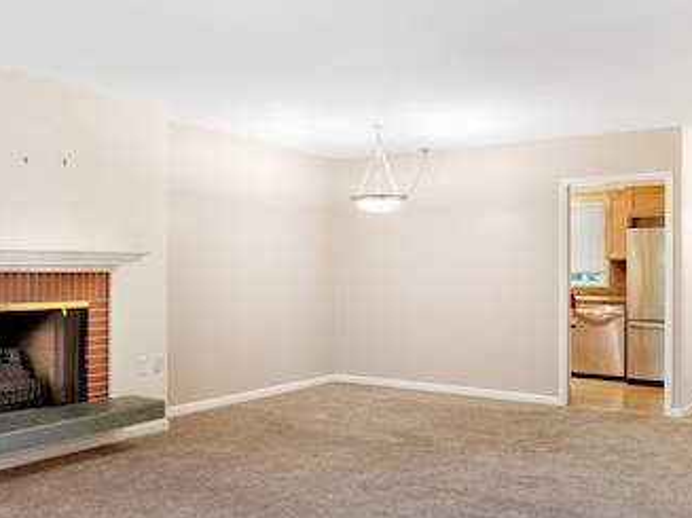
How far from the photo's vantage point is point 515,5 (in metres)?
3.58

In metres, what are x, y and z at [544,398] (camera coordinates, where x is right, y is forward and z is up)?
(1.73, 7.05, -1.25)

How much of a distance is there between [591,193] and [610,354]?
1.83 m

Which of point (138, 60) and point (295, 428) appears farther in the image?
point (295, 428)

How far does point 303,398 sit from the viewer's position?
272 inches

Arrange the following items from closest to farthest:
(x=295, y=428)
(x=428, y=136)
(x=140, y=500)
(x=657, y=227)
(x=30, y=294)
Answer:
(x=140, y=500), (x=30, y=294), (x=295, y=428), (x=428, y=136), (x=657, y=227)

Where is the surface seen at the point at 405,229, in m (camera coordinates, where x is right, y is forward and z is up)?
(0.56, 7.73, 0.29)

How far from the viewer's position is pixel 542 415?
6444 mm

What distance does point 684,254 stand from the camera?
21.7ft

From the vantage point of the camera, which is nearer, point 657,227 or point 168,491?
point 168,491

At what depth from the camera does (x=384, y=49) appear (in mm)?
4170

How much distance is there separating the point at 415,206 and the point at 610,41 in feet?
11.9

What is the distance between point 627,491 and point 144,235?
11.2 ft

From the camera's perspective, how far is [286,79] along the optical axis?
473 centimetres

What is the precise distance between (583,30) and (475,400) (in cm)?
390

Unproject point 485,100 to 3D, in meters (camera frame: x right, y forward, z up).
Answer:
(0.93, 5.46, 1.09)

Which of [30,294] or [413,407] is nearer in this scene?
[30,294]

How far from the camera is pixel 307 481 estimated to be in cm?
426

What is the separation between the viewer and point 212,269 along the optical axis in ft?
21.0

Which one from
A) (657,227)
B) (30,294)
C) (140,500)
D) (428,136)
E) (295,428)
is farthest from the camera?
(657,227)

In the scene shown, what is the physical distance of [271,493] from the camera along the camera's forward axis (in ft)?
13.1

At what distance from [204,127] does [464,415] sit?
10.5ft

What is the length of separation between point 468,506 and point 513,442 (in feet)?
5.20
